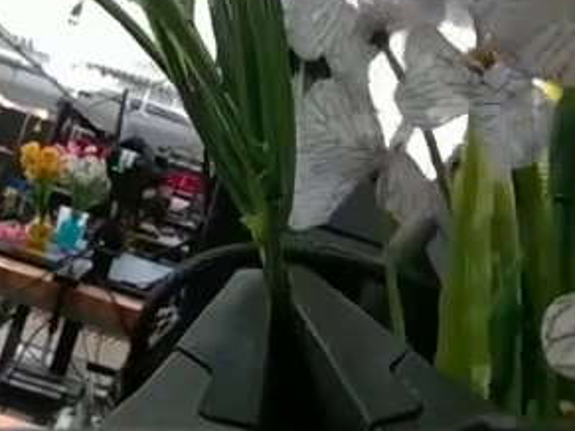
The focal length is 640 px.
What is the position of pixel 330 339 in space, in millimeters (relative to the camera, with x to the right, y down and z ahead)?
(5, 15, 80)

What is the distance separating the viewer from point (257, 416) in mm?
63

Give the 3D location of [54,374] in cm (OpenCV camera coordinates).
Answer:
(-92.1, 62.6, 245.2)

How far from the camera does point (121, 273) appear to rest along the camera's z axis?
175.3 centimetres

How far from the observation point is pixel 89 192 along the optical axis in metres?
1.83

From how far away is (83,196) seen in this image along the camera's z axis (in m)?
1.81

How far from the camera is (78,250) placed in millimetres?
1768

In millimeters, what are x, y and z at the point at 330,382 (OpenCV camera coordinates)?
(5, 19, 74)

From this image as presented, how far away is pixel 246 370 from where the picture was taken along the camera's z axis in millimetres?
70

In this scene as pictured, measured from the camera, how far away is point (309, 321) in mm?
85

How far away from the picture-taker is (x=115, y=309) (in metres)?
1.48

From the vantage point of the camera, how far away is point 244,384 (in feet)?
0.22
